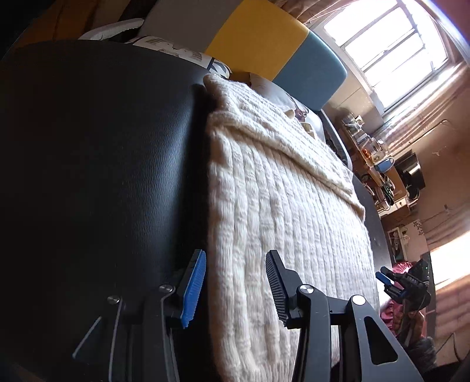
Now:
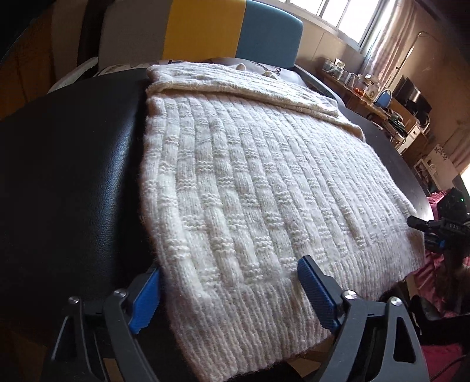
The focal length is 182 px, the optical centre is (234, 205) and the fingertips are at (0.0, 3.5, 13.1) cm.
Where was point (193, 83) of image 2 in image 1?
[259, 131]
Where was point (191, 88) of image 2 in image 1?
[256, 136]
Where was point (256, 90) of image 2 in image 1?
[305, 158]
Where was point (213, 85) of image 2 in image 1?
[275, 142]
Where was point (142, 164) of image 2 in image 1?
[207, 233]
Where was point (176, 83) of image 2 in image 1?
[245, 124]
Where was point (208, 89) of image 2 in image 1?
[269, 143]
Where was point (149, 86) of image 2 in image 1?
[215, 112]
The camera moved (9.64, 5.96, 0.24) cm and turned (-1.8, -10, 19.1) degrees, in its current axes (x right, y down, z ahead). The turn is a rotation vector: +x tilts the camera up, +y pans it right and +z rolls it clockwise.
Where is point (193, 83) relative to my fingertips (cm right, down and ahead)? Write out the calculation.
Same point in image 1: (259, 131)
Lens distortion: too large to triangulate
Depth ~ 21.5 cm
Right of the camera ~ -6.0 cm
Down from the camera ~ -17.8 cm
Offset = (right, down, depth) - fingertips = (-6.0, -17.8, 21.5) - (0.0, 3.5, 13.1) = (-6.0, -21.3, 8.4) cm
Between the fingers? no
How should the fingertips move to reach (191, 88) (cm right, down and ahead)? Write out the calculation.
Same point in image 1: (256, 136)
Lens distortion: too large to triangulate
Depth ~ 21.4 cm
Right of the camera ~ -6.2 cm
Down from the camera ~ -16.7 cm
Offset = (right, down, depth) - fingertips = (-6.2, -16.7, 21.4) - (0.0, 3.5, 13.1) = (-6.2, -20.2, 8.3) cm
Between the fingers? no
